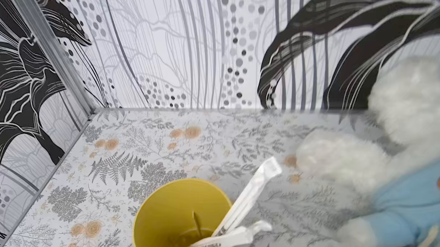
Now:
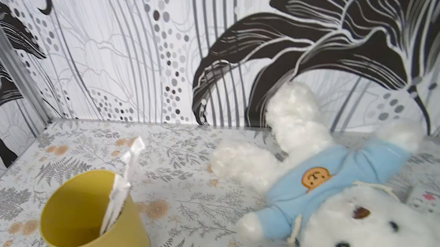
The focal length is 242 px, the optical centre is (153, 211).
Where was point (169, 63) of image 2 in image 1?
[235, 41]
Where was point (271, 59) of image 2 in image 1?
[372, 27]
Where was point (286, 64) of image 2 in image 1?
[391, 31]
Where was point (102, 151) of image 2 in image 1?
[156, 144]
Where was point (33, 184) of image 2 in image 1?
[88, 183]
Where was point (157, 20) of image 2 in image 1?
out of view
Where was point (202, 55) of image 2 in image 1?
[279, 28]
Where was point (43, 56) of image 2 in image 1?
[88, 43]
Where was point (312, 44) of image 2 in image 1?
[435, 4]
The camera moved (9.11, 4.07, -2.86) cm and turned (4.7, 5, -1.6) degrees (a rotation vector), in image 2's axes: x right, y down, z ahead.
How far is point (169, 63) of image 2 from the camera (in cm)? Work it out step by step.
In image 1: (235, 41)
Lens distortion: small, but non-square pixels can throw off triangulation
Depth ≈ 53.9 cm
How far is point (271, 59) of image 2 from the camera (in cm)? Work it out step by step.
In image 1: (372, 27)
Lens distortion: small, but non-square pixels can throw off triangulation
Depth ≈ 45.2 cm
